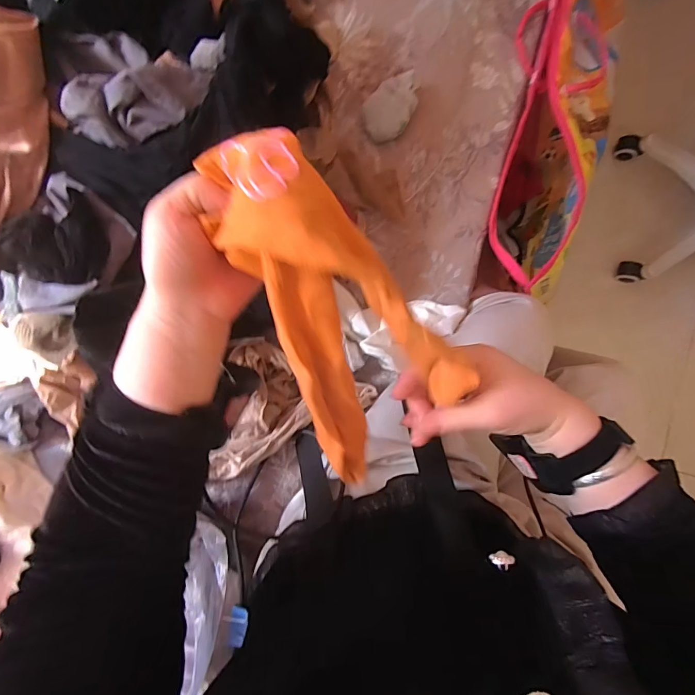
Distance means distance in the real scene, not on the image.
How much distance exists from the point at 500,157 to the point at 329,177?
0.249 metres

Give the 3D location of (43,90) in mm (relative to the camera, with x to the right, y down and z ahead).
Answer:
(-259, -219, 332)

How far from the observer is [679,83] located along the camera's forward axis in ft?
3.908

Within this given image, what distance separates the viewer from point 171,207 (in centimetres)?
22.6

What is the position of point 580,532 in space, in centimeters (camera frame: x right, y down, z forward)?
(19.2, 15.3, 32.3)

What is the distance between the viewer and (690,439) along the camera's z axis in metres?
1.038

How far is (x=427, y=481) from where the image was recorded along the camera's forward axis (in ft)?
1.242

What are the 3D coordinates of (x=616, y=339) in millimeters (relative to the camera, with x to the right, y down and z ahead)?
(709, -22, 1026)

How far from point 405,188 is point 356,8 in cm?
23.7

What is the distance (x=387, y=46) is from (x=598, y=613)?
61.2 centimetres

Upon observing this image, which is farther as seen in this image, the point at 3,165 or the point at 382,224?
the point at 382,224

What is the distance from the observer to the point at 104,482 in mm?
238

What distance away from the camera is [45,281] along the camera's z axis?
0.351 metres

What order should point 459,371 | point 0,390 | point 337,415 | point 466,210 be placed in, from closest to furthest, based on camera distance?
1. point 459,371
2. point 337,415
3. point 0,390
4. point 466,210

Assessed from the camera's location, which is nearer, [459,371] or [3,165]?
[459,371]

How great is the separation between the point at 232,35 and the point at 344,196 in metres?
0.212

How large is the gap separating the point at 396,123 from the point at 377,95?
4.1 cm

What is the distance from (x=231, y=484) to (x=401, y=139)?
1.647 ft

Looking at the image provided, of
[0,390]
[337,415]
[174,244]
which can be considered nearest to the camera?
[174,244]

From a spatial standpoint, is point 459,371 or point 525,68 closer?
point 459,371

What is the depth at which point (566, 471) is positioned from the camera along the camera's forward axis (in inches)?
12.08

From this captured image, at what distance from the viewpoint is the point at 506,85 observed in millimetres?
547

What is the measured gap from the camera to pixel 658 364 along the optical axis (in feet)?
3.377
